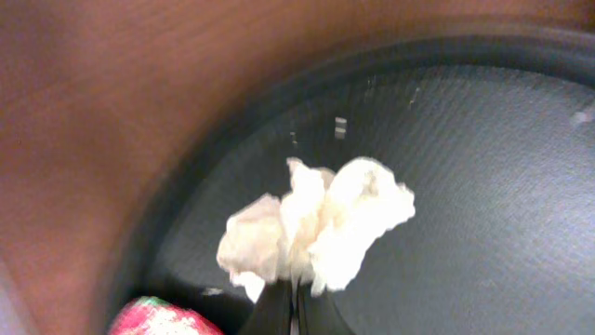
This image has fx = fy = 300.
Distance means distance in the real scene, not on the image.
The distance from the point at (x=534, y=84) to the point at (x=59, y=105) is 229 mm.
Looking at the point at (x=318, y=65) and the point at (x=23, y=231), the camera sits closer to the point at (x=318, y=65).
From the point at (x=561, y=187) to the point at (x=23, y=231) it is 271 mm.
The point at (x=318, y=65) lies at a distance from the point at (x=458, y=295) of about 128 mm.
